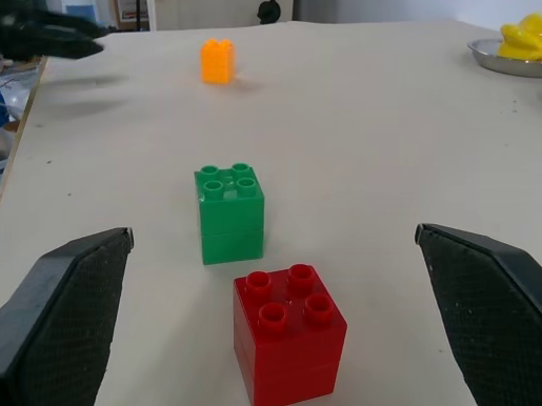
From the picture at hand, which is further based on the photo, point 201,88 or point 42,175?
point 201,88

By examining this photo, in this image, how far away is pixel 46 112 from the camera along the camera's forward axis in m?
0.382

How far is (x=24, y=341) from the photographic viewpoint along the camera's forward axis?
0.185ft

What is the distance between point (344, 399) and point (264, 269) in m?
0.077

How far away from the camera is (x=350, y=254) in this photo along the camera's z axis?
0.734ft

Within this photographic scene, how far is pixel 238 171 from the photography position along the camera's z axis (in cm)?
21.3

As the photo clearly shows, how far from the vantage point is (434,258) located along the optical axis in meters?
0.098

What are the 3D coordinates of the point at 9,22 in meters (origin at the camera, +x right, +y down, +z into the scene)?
(-0.241, -0.167, 0.373)

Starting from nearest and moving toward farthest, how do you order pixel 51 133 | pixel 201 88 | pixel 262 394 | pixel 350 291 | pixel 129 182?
pixel 262 394, pixel 350 291, pixel 129 182, pixel 51 133, pixel 201 88

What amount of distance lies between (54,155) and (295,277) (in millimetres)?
247

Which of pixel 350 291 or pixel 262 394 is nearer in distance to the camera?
pixel 262 394

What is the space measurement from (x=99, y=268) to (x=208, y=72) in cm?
41.3

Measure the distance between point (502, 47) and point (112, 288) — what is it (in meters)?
0.625

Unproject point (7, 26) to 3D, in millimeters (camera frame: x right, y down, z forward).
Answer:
(-243, -163, 373)

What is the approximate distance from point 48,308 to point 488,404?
78 millimetres

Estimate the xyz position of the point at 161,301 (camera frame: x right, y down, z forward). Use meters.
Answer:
(-0.051, 0.046, 0.191)

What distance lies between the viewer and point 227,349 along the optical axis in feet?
0.554

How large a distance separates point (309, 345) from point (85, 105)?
357 mm

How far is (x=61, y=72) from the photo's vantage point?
495 millimetres

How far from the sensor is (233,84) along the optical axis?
468mm

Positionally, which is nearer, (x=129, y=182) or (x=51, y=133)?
(x=129, y=182)

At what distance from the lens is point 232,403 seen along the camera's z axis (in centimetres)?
14.9

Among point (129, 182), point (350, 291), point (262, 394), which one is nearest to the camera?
point (262, 394)
